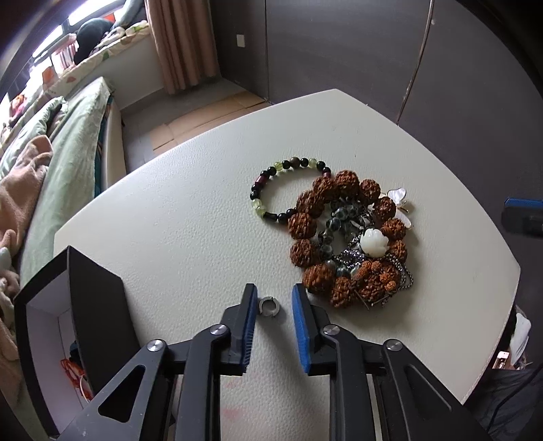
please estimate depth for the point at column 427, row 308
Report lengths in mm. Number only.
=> 115
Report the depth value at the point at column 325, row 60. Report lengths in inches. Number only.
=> 21.2
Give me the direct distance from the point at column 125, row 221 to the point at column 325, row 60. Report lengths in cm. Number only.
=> 79.9
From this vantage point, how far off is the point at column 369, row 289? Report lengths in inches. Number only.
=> 4.4
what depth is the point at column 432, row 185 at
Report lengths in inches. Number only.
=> 6.4
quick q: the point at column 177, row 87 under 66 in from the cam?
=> Yes.
